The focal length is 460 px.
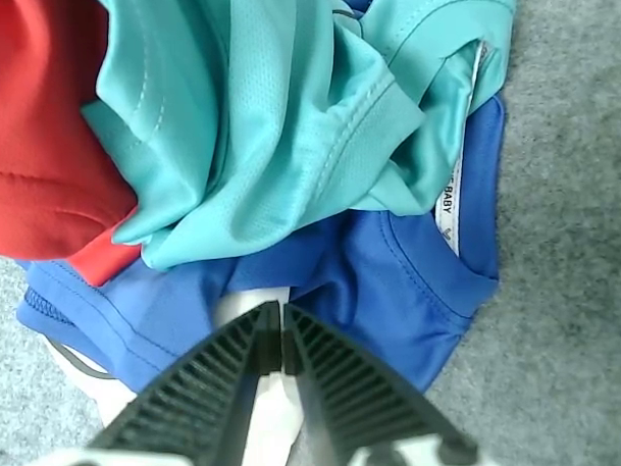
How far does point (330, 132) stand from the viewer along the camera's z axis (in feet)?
0.49

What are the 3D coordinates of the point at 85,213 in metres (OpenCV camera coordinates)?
(-0.072, -0.006, 0.146)

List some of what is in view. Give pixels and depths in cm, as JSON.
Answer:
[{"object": "teal shirt", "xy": [256, 123], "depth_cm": 14.2}, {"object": "red shirt", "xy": [32, 143], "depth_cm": 12.2}, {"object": "blue shirt", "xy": [389, 297], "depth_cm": 21.8}]

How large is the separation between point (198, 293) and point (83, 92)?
72mm

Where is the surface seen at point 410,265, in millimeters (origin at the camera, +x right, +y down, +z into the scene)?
(47, 15, 216)

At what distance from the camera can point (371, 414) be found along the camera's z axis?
0.292 ft

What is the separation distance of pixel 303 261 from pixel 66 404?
0.617 feet

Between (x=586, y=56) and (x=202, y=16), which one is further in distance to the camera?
(x=586, y=56)

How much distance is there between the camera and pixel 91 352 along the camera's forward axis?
0.22 metres

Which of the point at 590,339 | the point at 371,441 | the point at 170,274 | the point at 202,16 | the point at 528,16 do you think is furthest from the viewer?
the point at 528,16

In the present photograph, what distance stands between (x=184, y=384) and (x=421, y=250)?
14.4 centimetres

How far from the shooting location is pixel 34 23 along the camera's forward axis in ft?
0.37

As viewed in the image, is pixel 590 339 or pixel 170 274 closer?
pixel 170 274

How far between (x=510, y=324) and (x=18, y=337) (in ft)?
0.93

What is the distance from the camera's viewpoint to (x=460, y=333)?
203 mm

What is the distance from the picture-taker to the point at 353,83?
0.16 metres

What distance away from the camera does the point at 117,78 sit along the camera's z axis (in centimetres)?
10.6

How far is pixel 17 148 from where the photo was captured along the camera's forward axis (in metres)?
0.12
